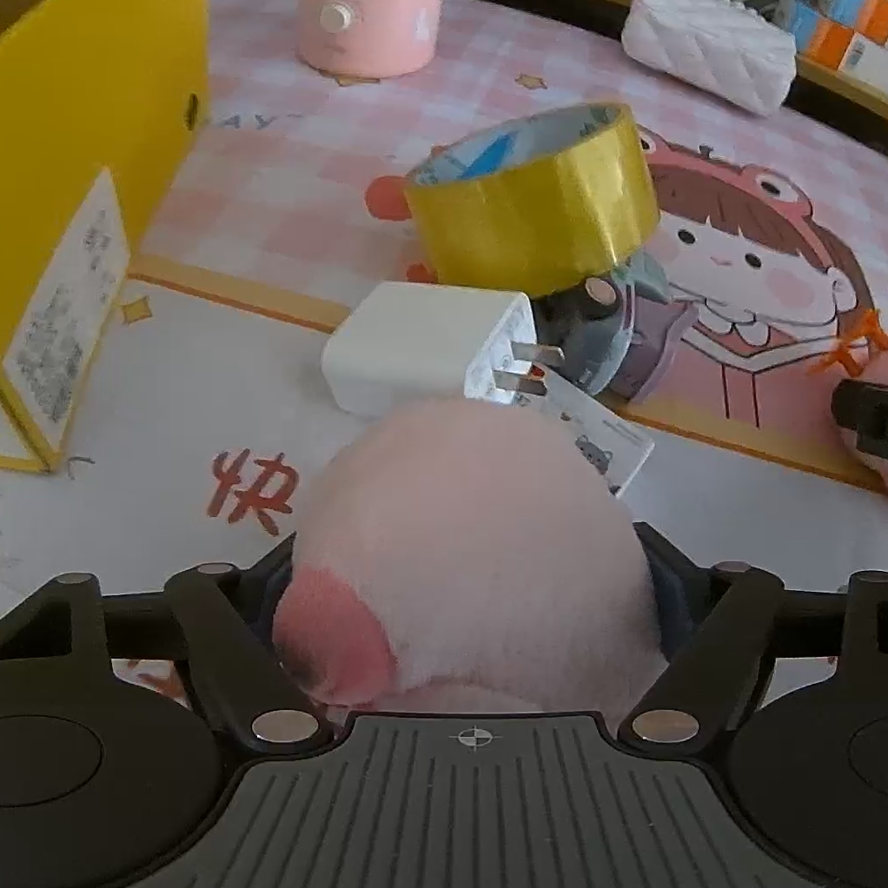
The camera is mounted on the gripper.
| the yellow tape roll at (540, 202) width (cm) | 8 |
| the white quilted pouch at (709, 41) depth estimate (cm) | 38 |
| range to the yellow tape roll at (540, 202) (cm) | 19 |
